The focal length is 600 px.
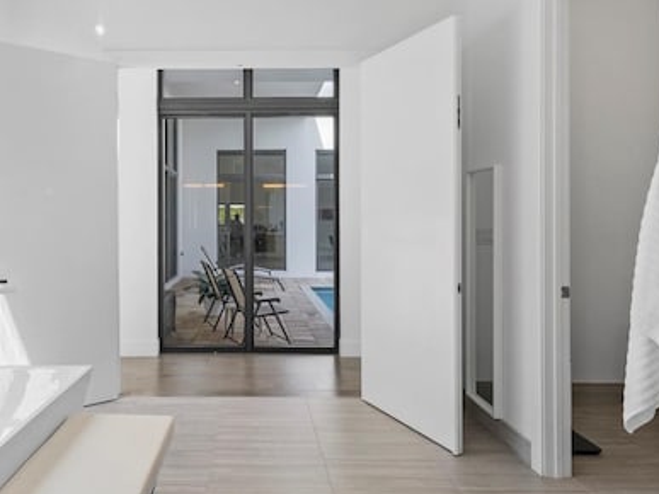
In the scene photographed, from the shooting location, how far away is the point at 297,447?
3.20m

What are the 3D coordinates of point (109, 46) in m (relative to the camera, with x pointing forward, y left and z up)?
(3.90, 1.51, 1.37)

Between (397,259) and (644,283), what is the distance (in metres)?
1.87

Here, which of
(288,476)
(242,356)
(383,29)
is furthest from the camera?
(242,356)

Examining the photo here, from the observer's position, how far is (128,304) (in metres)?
5.19

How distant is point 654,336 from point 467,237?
6.63ft

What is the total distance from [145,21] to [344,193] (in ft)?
7.36

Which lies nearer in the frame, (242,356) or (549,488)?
(549,488)

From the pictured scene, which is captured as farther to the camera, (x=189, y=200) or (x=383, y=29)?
(x=189, y=200)

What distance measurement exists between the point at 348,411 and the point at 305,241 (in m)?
1.95

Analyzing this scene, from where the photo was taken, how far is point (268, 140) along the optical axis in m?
5.32

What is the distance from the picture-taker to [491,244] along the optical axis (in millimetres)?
3660

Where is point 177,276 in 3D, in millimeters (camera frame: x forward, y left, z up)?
(5456, 1416, -278)

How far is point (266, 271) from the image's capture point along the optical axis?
17.8ft

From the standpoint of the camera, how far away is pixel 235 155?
5.31 m

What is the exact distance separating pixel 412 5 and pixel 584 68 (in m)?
1.30

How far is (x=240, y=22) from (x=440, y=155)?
1.73m

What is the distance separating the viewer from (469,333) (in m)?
3.87

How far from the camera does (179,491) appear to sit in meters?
2.63

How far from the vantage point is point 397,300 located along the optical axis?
374cm

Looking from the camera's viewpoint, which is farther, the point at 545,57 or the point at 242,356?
the point at 242,356

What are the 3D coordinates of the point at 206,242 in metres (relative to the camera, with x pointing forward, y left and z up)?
(5.42, 1.13, 0.04)

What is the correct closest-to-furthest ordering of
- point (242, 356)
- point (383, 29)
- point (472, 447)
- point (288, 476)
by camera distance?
1. point (288, 476)
2. point (472, 447)
3. point (383, 29)
4. point (242, 356)
